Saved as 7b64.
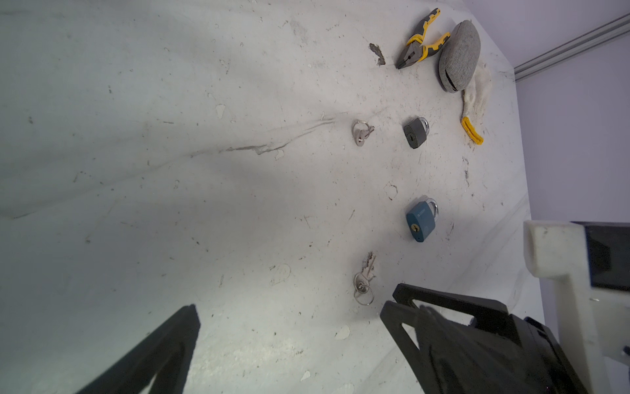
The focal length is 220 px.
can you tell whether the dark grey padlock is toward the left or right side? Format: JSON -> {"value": "right"}
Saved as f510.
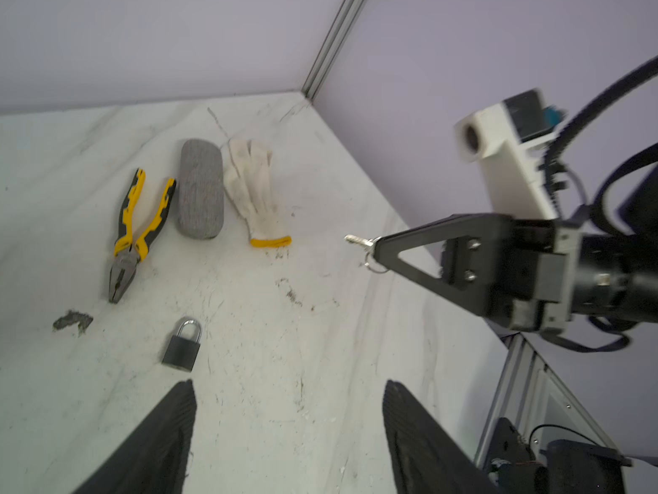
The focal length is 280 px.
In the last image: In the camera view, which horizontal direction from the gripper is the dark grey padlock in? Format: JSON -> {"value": "left"}
